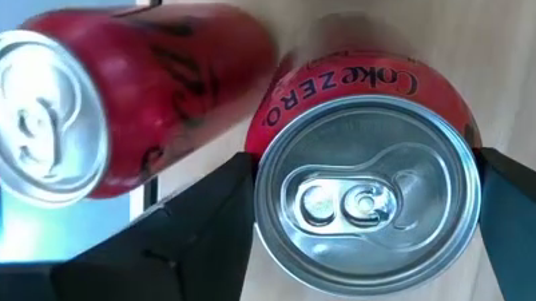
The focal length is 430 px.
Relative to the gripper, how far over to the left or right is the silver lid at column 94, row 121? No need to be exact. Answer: left by 7 centimeters
